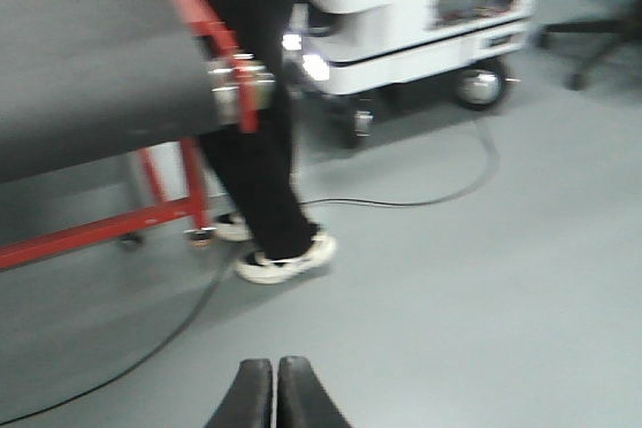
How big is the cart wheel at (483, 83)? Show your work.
Real size ≈ 16.6 cm
Edge pixels: (457, 83), (506, 83)
Apparent size = 506 - 457 = 49 px
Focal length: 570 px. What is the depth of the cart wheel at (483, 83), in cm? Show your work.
Distance = focal length × real size / apparent size = 570 × 16.6 / 49 = 193.1 cm
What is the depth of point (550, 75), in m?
2.285
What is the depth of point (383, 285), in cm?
151.7
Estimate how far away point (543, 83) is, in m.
2.236
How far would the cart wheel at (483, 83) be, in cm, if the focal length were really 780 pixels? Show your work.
Distance = focal length × real size / apparent size = 780 × 16.6 / 49 = 264.2 cm
